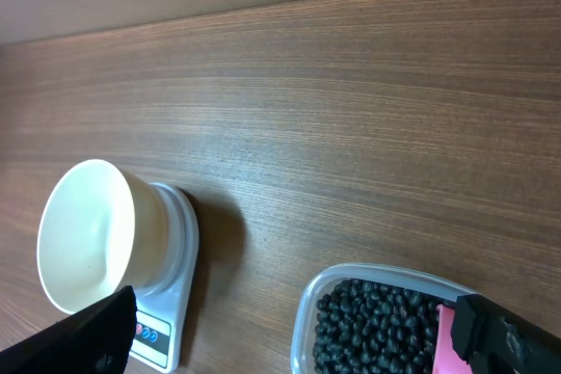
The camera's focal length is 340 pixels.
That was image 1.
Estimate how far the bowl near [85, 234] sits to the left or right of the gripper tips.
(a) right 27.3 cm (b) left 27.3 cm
(b)

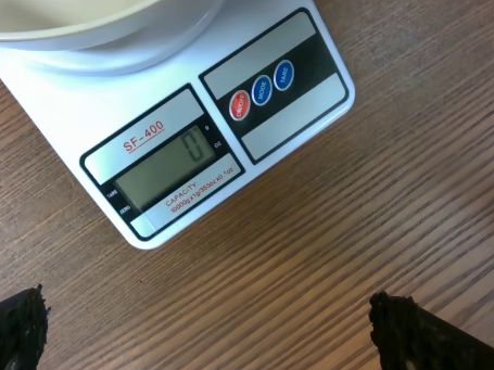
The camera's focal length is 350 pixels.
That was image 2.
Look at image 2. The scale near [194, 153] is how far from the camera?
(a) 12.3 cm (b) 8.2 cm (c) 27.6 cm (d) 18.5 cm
(d)

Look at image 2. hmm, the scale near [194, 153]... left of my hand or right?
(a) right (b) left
(b)

